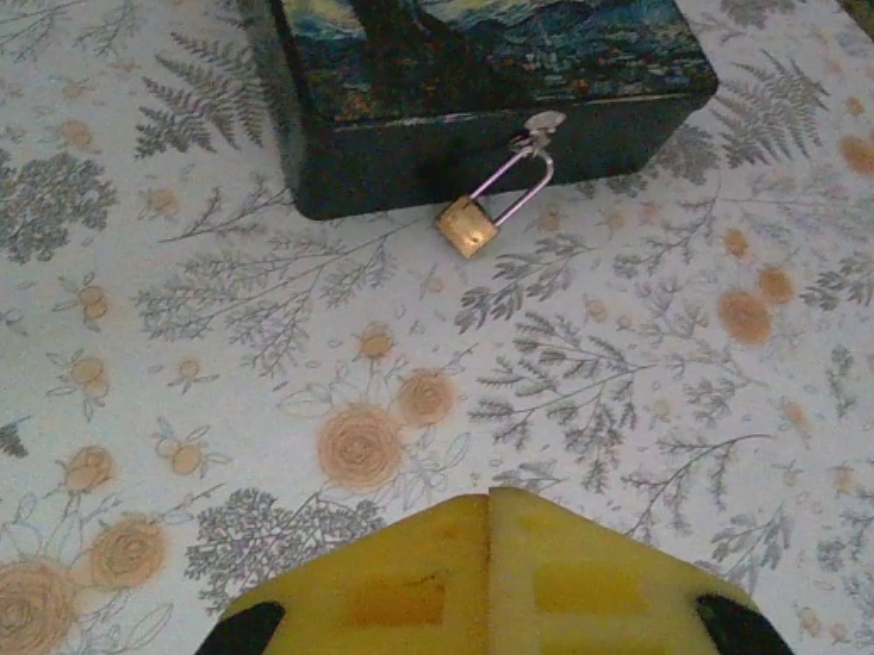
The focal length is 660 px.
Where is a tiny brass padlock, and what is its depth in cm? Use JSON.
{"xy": [465, 223], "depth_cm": 36.8}
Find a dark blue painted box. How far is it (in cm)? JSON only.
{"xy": [428, 11], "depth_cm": 33.9}
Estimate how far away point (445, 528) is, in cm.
8.0
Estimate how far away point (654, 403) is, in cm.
38.2
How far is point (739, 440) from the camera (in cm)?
38.8
